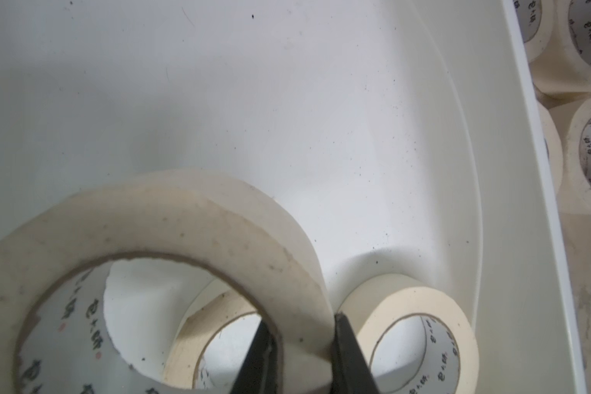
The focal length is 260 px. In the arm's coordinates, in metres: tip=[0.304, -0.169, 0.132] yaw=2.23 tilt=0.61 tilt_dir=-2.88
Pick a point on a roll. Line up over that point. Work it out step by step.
Roll: at (391, 299)
Going straight down, the gripper lands at: (307, 327)
Error right in the picture: about 0.084 m
Error up in the picture: about -0.022 m (measured in the arm's xy plane; from this camera angle, the point appears above the landing spot)
Picture right, in the arm's axes = (cos(yaw), sin(yaw)) = (cos(2.23), sin(2.23)) = (-0.612, 0.790)
Picture up, in the arm's axes = (-sin(yaw), cos(yaw)) = (-0.790, -0.612)
Move = error right * picture right + error up * picture up = 0.084 * (-0.612, 0.790) + (-0.022) * (-0.790, -0.612) = (-0.034, 0.080) m
Target = tip + move = (0.304, -0.169) + (-0.034, 0.080) = (0.270, -0.089) m
Length of the move = sqrt((-0.034)^2 + 0.080^2) = 0.087 m
Lined up before the move (within 0.02 m)? 0.087 >= 0.02, so no
